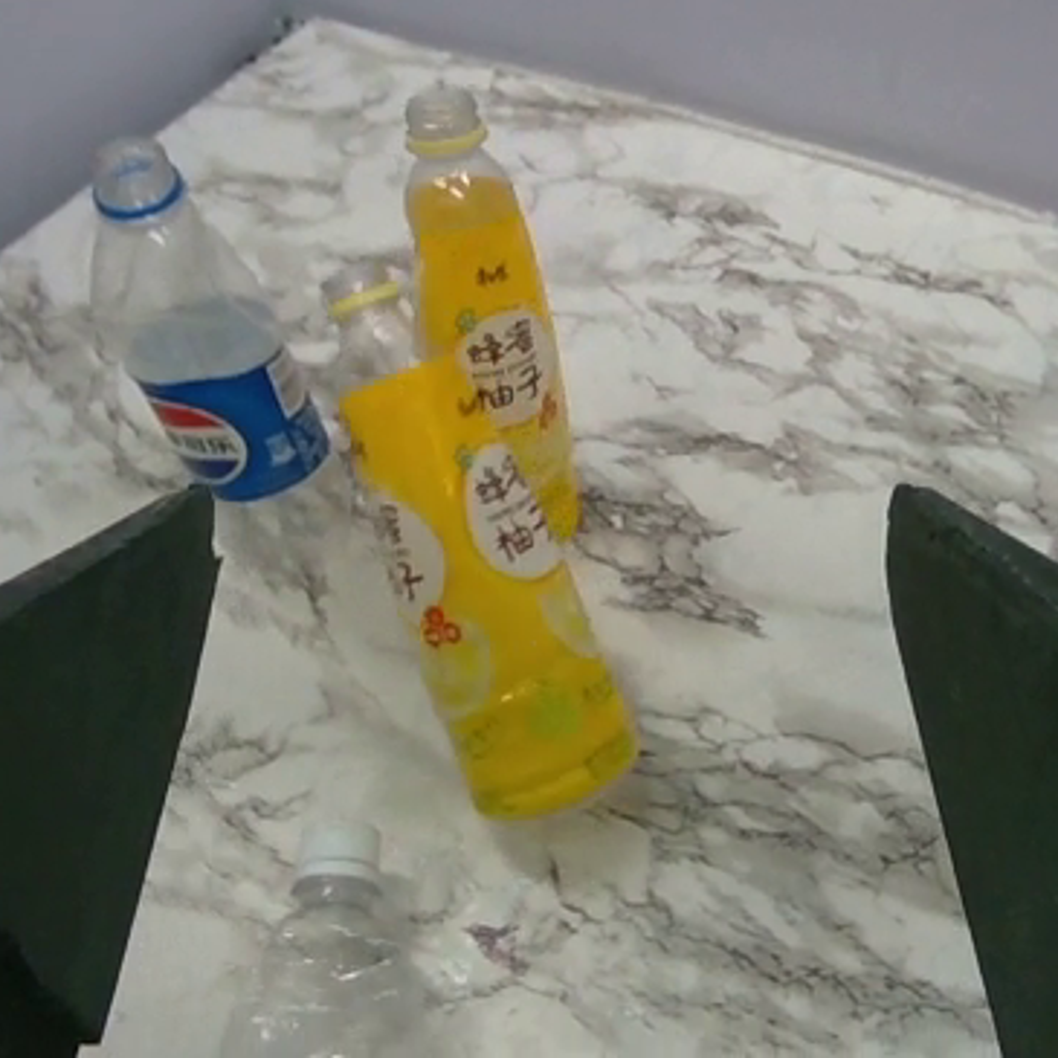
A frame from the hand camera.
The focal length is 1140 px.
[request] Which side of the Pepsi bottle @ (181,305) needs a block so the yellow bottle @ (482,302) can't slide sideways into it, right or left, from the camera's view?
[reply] Right
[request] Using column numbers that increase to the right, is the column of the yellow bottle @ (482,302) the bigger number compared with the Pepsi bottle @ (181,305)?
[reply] Yes
